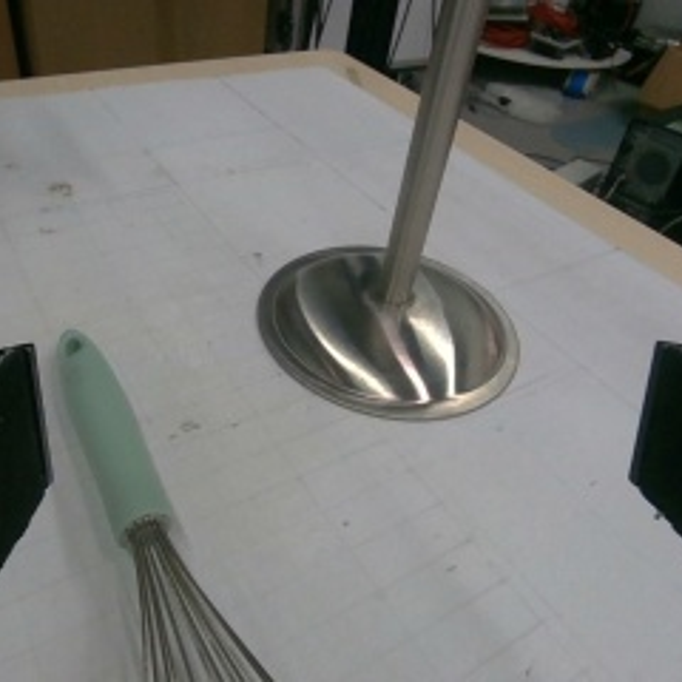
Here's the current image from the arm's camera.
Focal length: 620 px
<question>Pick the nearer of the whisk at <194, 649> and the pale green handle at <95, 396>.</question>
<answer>whisk</answer>
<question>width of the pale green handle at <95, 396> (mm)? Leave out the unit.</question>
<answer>21</answer>
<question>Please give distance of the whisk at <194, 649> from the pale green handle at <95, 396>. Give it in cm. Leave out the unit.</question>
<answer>11.0</answer>
